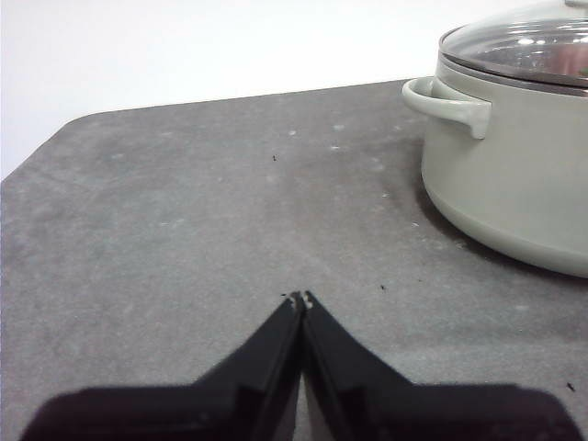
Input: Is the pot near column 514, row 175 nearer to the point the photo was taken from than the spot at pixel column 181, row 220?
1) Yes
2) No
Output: 1)
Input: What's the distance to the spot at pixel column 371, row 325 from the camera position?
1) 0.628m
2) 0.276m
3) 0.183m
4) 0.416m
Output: 2)
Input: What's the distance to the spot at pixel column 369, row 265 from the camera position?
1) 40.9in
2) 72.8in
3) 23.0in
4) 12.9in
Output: 4)
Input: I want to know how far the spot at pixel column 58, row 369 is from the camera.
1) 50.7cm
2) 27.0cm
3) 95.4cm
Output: 2)
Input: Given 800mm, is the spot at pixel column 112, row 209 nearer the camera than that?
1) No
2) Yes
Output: 2)
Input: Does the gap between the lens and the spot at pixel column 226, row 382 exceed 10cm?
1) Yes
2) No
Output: 2)
